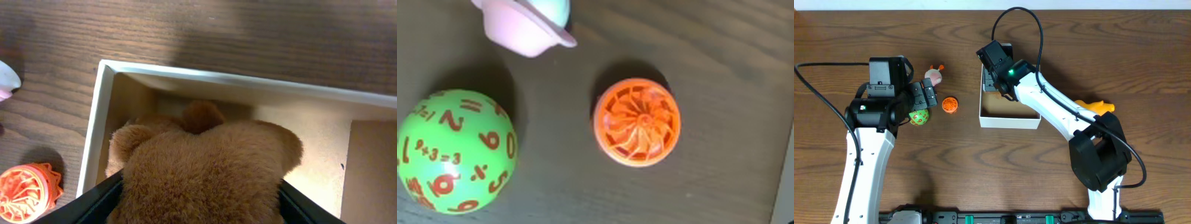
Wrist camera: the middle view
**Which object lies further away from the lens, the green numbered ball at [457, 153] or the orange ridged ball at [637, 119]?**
the orange ridged ball

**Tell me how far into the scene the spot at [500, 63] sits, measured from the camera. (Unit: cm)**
29.7 centimetres

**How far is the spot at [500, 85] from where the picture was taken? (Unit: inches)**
11.7 inches

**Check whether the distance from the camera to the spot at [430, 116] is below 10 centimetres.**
no

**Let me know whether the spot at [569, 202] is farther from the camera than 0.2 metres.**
yes

